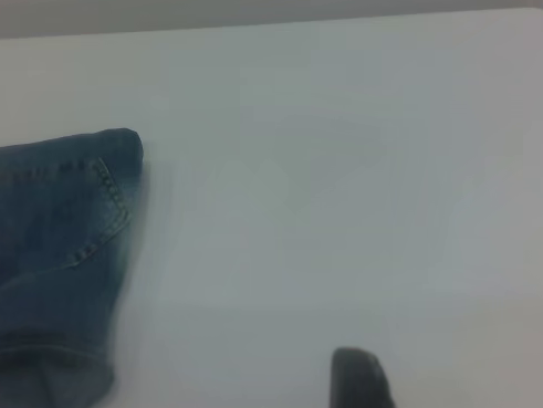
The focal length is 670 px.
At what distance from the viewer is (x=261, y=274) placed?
1.742 ft

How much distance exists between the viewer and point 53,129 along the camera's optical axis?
664mm

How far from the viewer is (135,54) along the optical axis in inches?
28.95

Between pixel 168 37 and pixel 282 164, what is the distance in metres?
0.244

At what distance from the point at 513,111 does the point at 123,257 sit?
14.71 inches

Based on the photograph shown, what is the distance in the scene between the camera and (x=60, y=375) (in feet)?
1.476

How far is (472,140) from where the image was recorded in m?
0.608

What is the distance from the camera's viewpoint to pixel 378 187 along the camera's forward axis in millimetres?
580

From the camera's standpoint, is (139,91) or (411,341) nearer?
(411,341)

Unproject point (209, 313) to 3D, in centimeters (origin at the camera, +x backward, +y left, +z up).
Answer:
(-51.1, 4.7, -8.4)

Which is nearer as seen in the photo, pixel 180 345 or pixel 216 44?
pixel 180 345

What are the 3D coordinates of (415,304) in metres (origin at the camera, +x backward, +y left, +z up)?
(-0.500, -0.105, -0.074)

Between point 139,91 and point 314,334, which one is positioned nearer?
point 314,334

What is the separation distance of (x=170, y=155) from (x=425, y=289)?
0.264 meters

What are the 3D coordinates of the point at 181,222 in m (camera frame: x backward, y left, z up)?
(-0.573, 0.077, -0.016)

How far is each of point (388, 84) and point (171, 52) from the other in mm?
237

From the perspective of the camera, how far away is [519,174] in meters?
0.578

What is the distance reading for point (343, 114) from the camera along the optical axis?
643mm

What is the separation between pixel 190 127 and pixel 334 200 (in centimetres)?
16.8

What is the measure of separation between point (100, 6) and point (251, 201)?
394 mm

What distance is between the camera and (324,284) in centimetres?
51.9
